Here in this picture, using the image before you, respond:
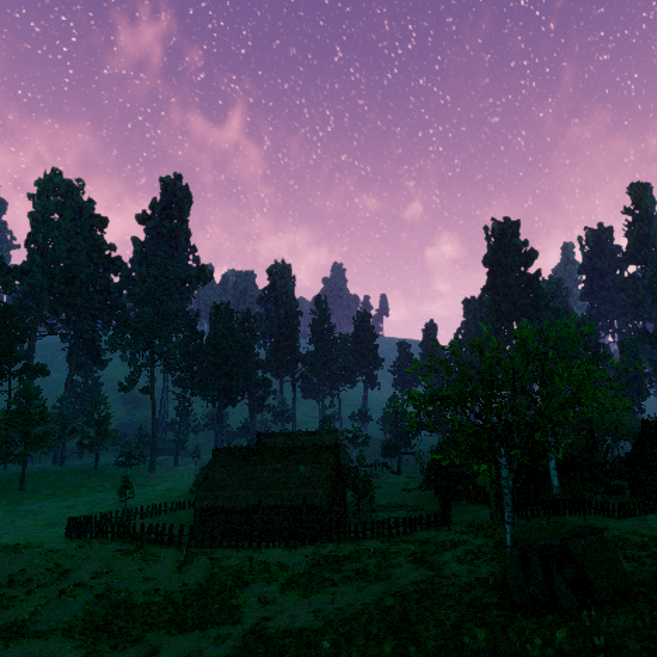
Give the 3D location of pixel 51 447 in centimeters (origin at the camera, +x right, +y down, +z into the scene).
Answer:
(-4393, 1913, 7535)

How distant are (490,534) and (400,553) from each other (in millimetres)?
7536

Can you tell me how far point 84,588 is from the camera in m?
22.5

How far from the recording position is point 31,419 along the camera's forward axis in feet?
213

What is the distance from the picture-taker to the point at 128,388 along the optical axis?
73.8 m

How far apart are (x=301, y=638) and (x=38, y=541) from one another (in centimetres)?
2585

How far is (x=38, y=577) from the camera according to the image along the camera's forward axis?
2442cm

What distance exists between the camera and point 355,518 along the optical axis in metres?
47.2

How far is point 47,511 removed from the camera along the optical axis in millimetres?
52255

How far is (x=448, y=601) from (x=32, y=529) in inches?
1670

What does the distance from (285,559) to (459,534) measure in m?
11.9

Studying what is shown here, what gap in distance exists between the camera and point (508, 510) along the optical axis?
1782 cm

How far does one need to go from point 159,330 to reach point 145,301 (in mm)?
7501

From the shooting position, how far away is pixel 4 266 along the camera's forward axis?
82747mm

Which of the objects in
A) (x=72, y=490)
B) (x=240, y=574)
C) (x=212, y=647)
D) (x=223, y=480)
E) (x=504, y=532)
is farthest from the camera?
(x=72, y=490)

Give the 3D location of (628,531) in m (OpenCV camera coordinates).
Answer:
(21.00, 14.19, 29.55)

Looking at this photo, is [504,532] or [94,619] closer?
[94,619]

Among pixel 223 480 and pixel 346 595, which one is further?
pixel 223 480

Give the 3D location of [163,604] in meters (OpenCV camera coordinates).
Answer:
(-7.68, 13.07, 21.69)

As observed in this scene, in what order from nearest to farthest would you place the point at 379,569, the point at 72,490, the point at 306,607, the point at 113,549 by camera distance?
1. the point at 306,607
2. the point at 379,569
3. the point at 113,549
4. the point at 72,490

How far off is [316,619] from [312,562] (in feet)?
27.2

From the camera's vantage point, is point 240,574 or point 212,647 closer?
point 212,647

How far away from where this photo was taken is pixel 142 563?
84.8ft
